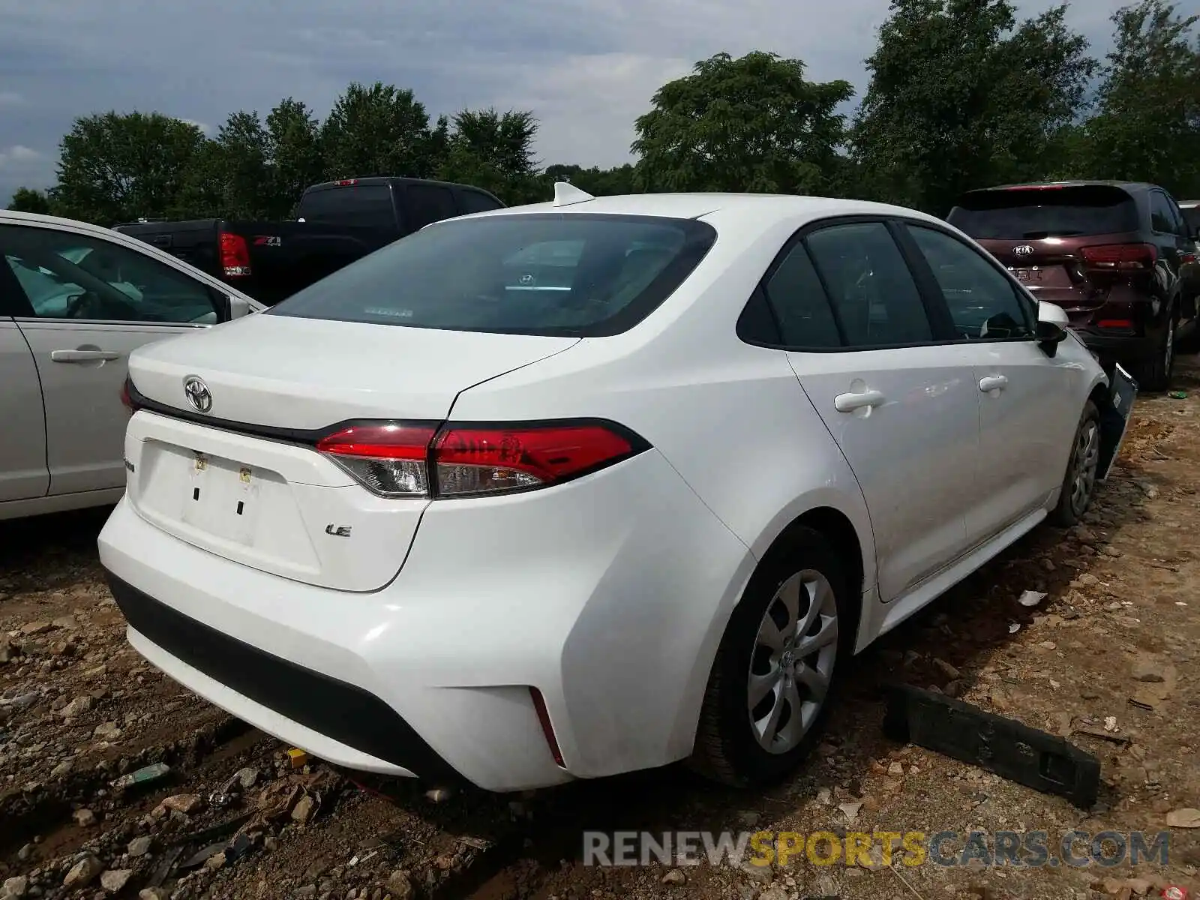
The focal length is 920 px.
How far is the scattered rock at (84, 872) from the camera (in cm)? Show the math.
Opposite edges: (65, 889), (98, 858)
True size ≈ 10.5 cm
Apparent size = √((98 - 65)² + (889 - 858)²) = 45 px
Depth = focal length × true size / apparent size = 920 × 10.5 / 45 = 214.7 cm
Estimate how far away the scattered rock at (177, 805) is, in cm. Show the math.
Opposite edges: (160, 803), (201, 803)
True size ≈ 10.8 cm
Apparent size = 201 - 160 = 41 px
Depth = focal length × true size / apparent size = 920 × 10.8 / 41 = 242.3 cm
